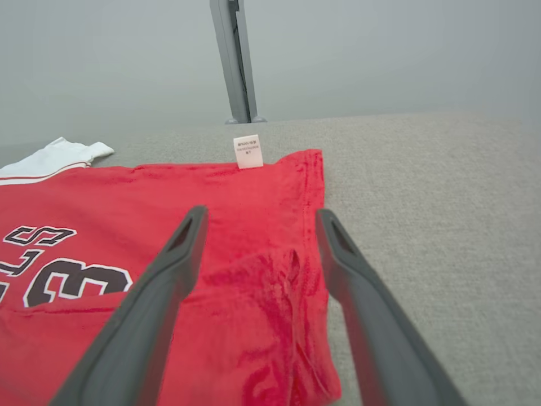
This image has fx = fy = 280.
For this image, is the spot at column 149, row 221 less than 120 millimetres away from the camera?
No

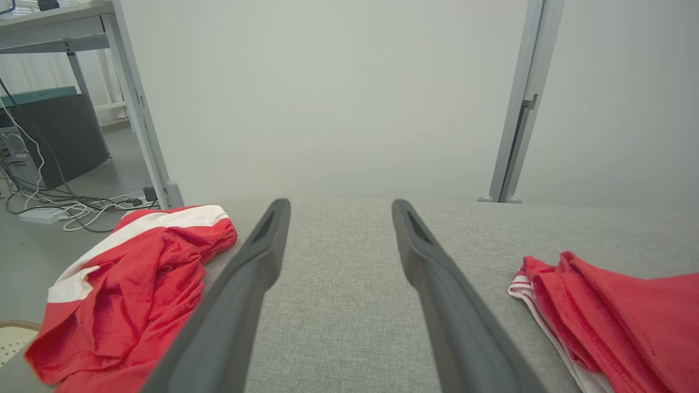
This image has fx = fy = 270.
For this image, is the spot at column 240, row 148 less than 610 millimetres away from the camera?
No

